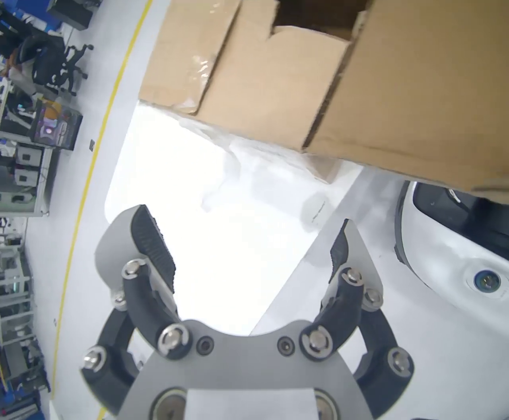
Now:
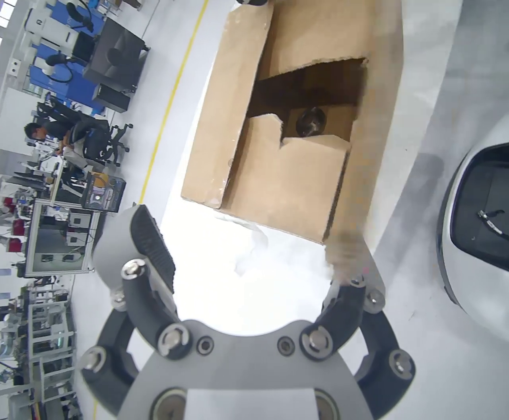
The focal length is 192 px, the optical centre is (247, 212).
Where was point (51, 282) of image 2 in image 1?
[2, 225]
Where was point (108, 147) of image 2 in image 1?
[62, 71]
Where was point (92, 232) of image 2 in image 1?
[43, 171]
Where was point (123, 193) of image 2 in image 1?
[79, 128]
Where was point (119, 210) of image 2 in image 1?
[75, 148]
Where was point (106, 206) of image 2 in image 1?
[59, 142]
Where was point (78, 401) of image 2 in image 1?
[39, 344]
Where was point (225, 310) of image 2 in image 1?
[189, 246]
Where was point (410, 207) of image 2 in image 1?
[379, 172]
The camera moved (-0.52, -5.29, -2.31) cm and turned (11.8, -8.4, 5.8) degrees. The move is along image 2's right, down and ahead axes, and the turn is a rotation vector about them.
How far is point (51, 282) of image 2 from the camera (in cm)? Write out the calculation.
In image 1: (2, 225)
Lens distortion: too large to triangulate
Estimated depth ≈ 437.8 cm
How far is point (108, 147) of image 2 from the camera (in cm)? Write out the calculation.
In image 1: (62, 71)
Lens distortion: too large to triangulate
Estimated depth ≈ 287.7 cm
